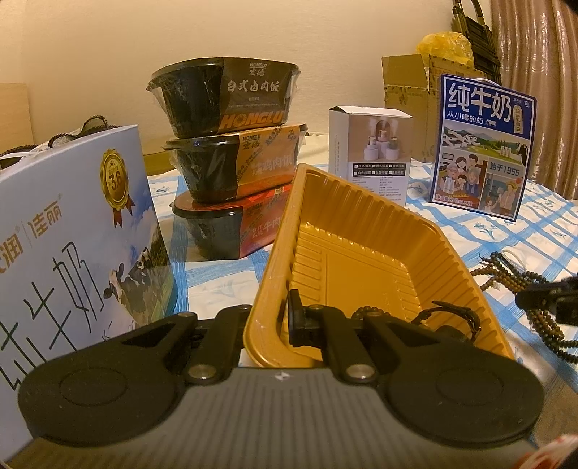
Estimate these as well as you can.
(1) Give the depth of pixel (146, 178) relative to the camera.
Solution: About 24.0 cm from the camera.
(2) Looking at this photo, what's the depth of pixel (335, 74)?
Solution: Pixel (335, 74) sits about 112.7 cm away.
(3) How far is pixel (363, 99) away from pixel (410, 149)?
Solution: My estimate is 94.0 cm.
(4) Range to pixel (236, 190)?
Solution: 32.6 cm, roughly.
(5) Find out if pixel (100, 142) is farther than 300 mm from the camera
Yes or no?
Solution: no
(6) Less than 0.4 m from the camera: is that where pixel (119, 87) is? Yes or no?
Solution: no
